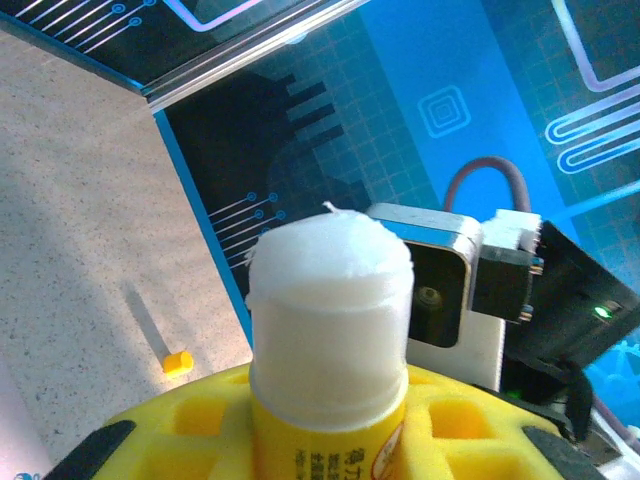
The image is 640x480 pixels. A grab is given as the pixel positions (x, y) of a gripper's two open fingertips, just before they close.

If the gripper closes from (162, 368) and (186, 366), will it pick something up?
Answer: Yes

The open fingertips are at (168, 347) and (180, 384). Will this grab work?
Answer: Yes

